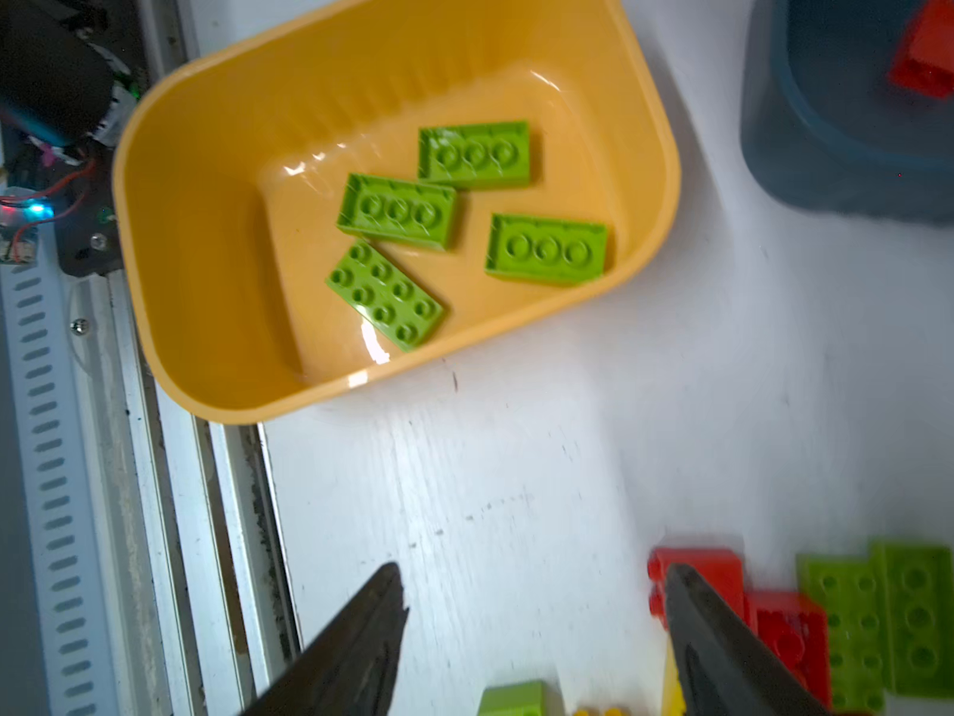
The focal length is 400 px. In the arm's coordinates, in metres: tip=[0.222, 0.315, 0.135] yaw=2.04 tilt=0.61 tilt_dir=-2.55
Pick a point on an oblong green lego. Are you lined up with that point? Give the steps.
Oblong green lego: at (393, 210)
Spot straight below the gripper: (545, 486)
Offset right in the image: about -0.085 m
Offset up in the image: about 0.146 m
Image right, in the arm's axes = (cos(yaw), sin(yaw)) = (cos(2.04), sin(2.04)) = (-0.452, 0.892)
Image up, in the arm's axes = (-sin(yaw), cos(yaw)) = (-0.892, -0.452)
Move = offset right * image right + offset up * image up = -0.085 * (-0.452, 0.892) + 0.146 * (-0.892, -0.452) = (-0.092, -0.142) m
Target = tip + move = (0.222, 0.315) + (-0.092, -0.142) = (0.130, 0.173) m
Length of the move = sqrt((-0.092)^2 + (-0.142)^2) = 0.169 m
Lined up (within 0.02 m)? 0.169 >= 0.02, so no
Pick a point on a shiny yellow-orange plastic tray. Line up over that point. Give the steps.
Shiny yellow-orange plastic tray: at (246, 140)
Spot straight below the gripper: (545, 486)
Offset right in the image: about -0.166 m
Offset up in the image: about 0.181 m
Image right, in the arm's axes = (cos(yaw), sin(yaw)) = (cos(2.04), sin(2.04)) = (-0.452, 0.892)
Image up, in the arm's axes = (-sin(yaw), cos(yaw)) = (-0.892, -0.452)
Move = offset right * image right + offset up * image up = -0.166 * (-0.452, 0.892) + 0.181 * (-0.892, -0.452) = (-0.086, -0.230) m
Target = tip + move = (0.222, 0.315) + (-0.086, -0.230) = (0.136, 0.085) m
Length of the move = sqrt((-0.086)^2 + (-0.230)^2) = 0.246 m
Lined up before the move (within 0.02 m)? 0.246 >= 0.02, so no
